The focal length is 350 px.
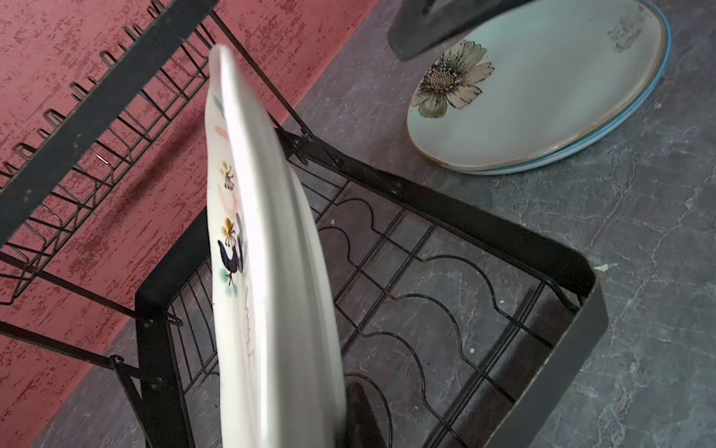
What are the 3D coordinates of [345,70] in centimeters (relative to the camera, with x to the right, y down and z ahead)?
(-2.5, -24.7, 59.0)

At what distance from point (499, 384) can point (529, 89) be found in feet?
0.780

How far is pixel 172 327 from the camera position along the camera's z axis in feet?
1.413

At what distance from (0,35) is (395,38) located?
21.26 inches

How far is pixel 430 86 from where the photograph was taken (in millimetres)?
392

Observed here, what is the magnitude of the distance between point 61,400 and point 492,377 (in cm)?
70.5

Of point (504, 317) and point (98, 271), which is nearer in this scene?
point (504, 317)

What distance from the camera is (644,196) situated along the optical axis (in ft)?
0.817

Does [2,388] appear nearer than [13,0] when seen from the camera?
No

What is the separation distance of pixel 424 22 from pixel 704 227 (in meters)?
0.210

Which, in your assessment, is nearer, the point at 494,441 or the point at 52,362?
the point at 494,441

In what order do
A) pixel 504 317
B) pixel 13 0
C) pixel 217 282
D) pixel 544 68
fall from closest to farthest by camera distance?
pixel 217 282 < pixel 504 317 < pixel 544 68 < pixel 13 0

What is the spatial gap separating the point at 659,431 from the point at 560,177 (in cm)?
15.9

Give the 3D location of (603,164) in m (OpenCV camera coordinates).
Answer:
(0.177, -0.041, 0.274)

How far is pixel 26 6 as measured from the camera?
0.381m

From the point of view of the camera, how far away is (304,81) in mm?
656

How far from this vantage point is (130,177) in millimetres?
518

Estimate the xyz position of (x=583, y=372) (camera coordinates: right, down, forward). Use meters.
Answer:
(0.126, 0.078, 0.218)

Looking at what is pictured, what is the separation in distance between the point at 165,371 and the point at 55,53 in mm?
415

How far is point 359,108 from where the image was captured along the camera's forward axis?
0.498 meters

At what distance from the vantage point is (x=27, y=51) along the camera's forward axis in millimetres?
395

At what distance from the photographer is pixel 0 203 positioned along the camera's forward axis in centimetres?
17.1

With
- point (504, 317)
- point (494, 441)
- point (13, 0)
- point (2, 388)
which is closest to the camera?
point (494, 441)
